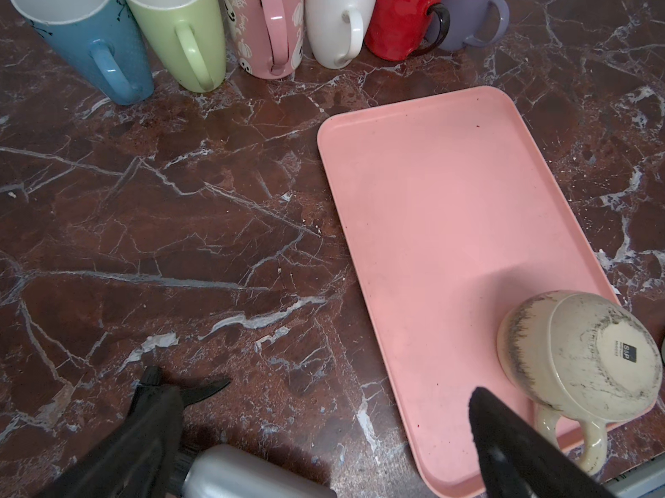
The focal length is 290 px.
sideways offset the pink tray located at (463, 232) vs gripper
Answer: Right by 16.0 centimetres.
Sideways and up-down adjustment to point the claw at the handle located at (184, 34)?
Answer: Left by 12.5 centimetres, then up by 13.1 centimetres.
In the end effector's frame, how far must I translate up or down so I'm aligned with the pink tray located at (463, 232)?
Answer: Down by 4.9 centimetres.
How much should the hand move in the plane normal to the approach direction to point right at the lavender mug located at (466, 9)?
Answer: Right by 17.6 centimetres, then up by 17.3 centimetres.
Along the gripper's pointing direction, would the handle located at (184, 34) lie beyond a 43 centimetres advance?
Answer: No.
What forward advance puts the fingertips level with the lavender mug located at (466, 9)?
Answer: 37.2 centimetres.
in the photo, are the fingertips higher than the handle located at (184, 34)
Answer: No.
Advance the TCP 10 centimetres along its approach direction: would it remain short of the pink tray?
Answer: Yes.
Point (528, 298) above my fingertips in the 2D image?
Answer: Yes.
